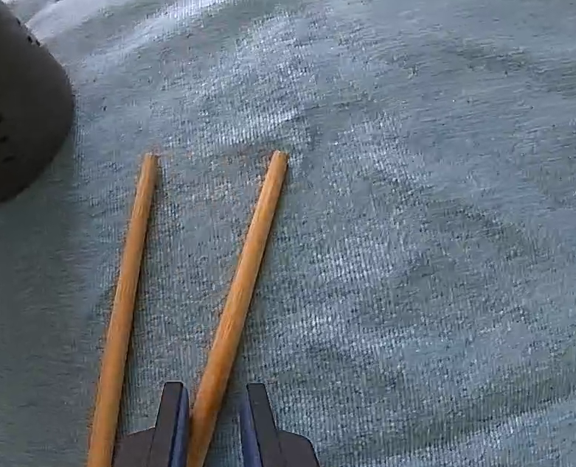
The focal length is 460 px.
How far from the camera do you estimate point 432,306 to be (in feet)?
0.412

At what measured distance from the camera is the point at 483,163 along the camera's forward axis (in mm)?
137

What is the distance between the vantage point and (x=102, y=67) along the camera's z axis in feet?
0.556

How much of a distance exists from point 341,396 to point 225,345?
0.036 m

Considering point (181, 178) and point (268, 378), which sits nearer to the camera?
point (268, 378)

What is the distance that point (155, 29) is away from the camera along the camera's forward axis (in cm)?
17.2

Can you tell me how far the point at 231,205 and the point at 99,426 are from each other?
8.1 centimetres

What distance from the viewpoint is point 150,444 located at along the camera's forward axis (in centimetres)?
8.7

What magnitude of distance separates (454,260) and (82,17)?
0.190 metres

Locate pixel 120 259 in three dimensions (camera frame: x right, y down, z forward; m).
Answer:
(-0.055, 0.008, 0.142)

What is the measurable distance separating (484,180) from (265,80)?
0.082 m

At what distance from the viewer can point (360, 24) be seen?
0.159 meters

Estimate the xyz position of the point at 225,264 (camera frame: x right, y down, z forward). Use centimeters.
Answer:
(-1.9, 1.0, 13.7)

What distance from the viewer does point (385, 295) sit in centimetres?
12.8

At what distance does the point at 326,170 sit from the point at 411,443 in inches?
3.37

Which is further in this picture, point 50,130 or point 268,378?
point 50,130

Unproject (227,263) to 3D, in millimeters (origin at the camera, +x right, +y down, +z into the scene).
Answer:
(-18, 9, 137)

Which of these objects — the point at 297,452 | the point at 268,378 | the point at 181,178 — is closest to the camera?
the point at 297,452

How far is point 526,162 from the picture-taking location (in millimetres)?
135

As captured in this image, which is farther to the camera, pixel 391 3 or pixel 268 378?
pixel 391 3

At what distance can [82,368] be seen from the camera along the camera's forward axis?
0.132 m

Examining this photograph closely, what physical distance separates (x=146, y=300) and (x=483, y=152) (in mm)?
119

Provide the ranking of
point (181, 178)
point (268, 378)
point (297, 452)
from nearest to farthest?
point (297, 452), point (268, 378), point (181, 178)
